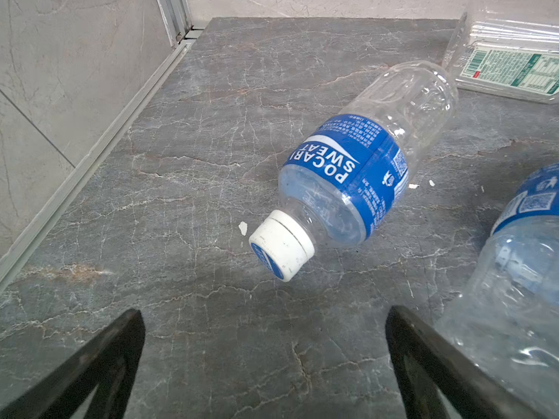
fingertip-to-blue label located at column 351, row 151 lateral offset: 5cm right.
fingertip line-up move for the blue-label Pocari bottle located at column 344, row 174: 4cm right and 4cm up.
end effector advance needed to reach the blue label located at column 351, row 151: 6cm.
